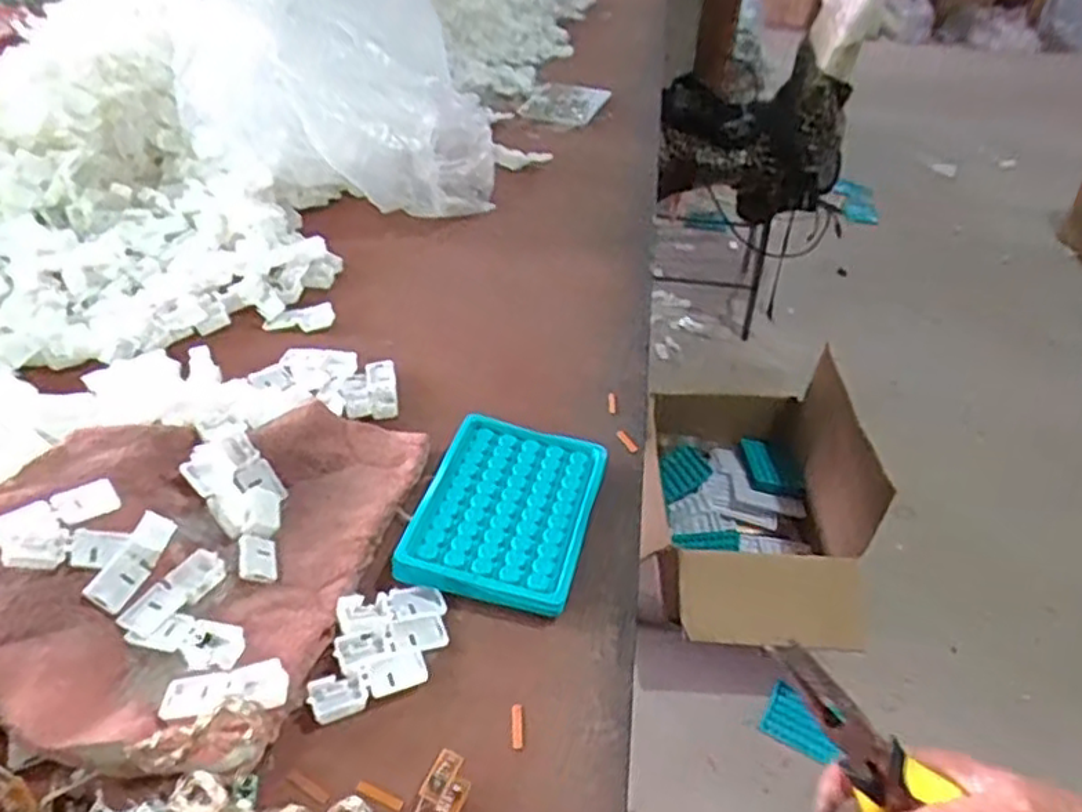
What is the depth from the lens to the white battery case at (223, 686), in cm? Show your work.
Edge pixels: (158, 708), (289, 681)
Physical size parallel to the image plane ≈ 6.2 cm
Size in pixels = √((289 − 158)² + (708 − 681)²) = 134 px
Focal length ≈ 800 px
Depth = focal length × physical size / size in pixels = 800 × 6.2 / 134 = 37.0 cm
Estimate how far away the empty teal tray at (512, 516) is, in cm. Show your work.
Edge pixels: (418, 504), (583, 545)
Physical size parallel to the image plane ≈ 10.1 cm
Size in pixels = √((583 − 418)² + (545 − 504)²) = 170 px
Depth = focal length × physical size / size in pixels = 800 × 10.1 / 170 = 47.5 cm
